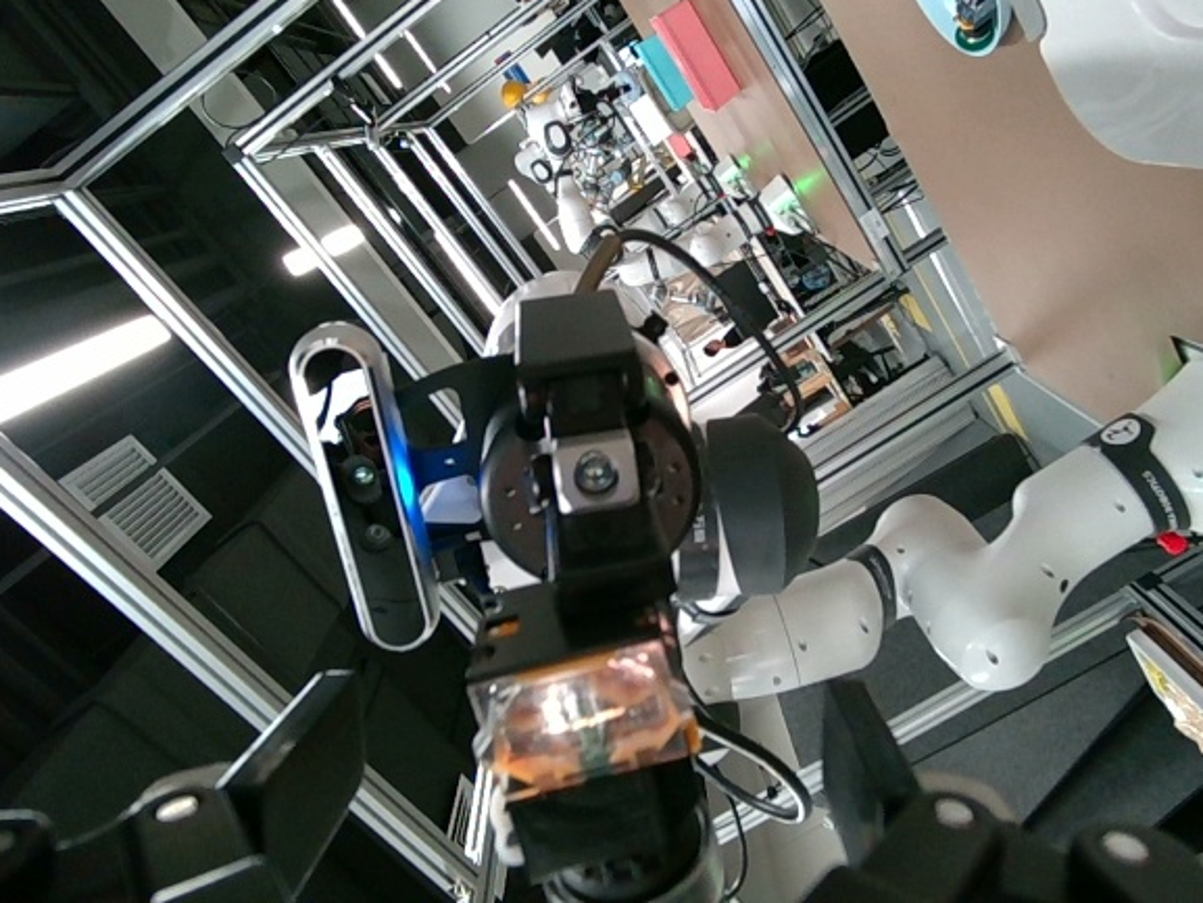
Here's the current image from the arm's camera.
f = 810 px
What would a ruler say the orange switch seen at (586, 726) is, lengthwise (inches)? about 2.2 in
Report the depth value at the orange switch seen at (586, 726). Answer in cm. about 22.0 cm
